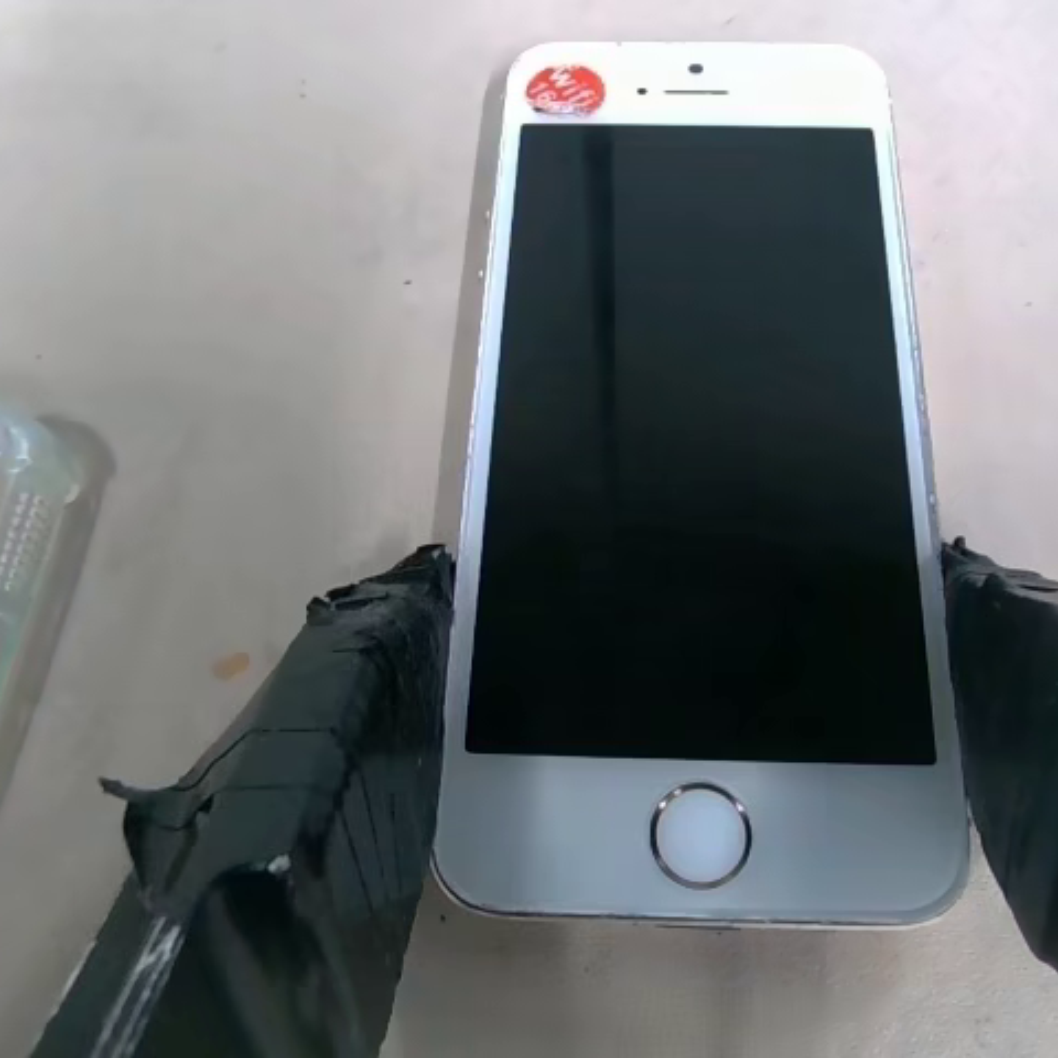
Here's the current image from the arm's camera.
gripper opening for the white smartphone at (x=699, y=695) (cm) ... 5.4
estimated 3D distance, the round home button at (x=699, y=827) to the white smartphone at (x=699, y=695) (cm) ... 1.3
